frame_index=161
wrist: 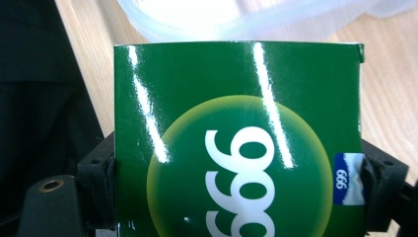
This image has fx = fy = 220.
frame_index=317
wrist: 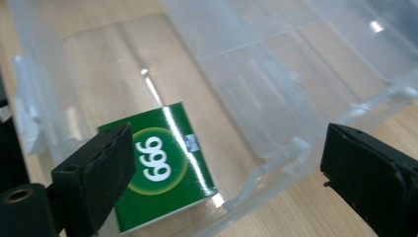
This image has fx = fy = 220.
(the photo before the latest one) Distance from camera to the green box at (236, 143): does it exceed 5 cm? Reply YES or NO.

YES

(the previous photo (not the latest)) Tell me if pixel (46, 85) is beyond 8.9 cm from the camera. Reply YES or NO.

YES

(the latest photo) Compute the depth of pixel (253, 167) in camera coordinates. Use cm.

Approximately 26.3 cm.

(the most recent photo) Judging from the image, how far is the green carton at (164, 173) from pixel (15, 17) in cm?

~33.6 cm

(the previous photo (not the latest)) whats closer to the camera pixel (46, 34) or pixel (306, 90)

Pixel (306, 90), by the look of it.

